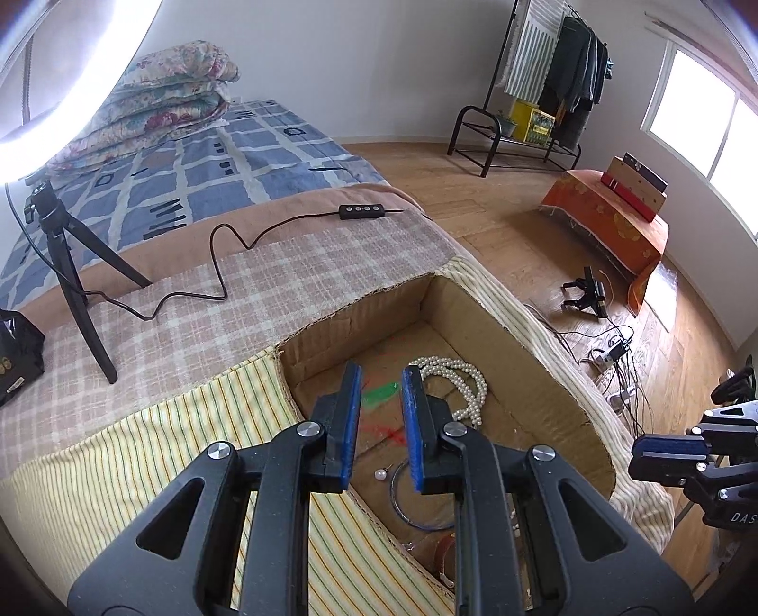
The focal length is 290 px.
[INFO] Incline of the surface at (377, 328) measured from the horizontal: 76°
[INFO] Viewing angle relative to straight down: 41°
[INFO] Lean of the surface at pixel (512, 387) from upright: 12°
